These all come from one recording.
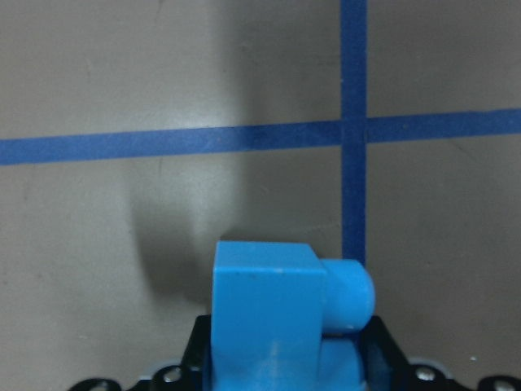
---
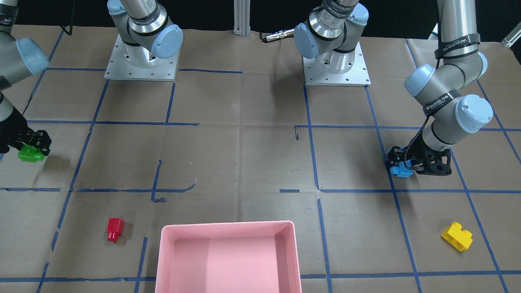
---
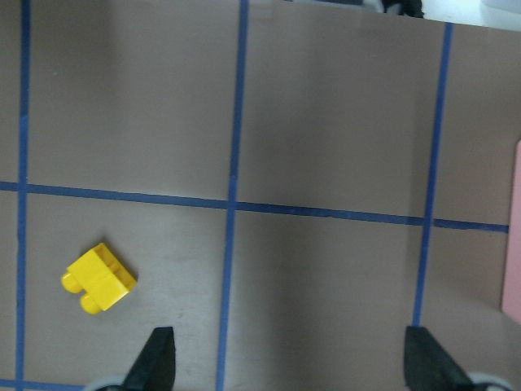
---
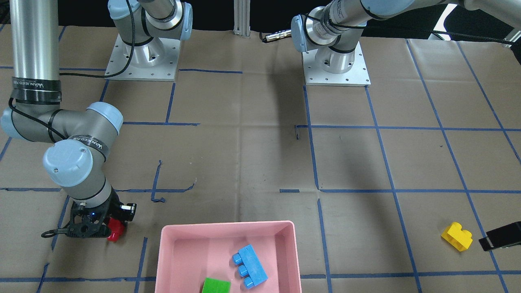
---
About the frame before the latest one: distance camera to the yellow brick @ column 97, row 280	41.6 cm
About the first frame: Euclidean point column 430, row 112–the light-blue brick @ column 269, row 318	10.0 cm
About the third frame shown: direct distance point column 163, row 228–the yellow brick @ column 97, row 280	9.0 cm
